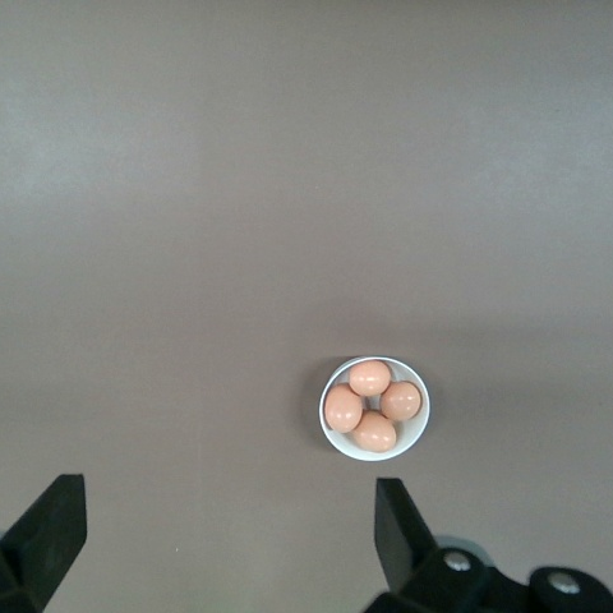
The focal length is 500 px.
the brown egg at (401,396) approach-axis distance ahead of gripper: 35.9 cm
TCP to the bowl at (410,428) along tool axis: 36.8 cm
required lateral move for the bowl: right
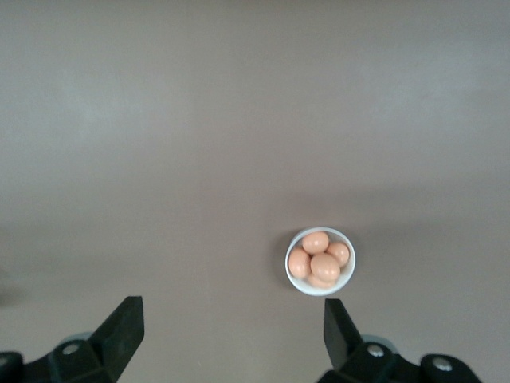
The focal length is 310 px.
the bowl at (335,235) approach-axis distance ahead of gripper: 36.3 cm
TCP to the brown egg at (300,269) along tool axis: 33.6 cm
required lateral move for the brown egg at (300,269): right
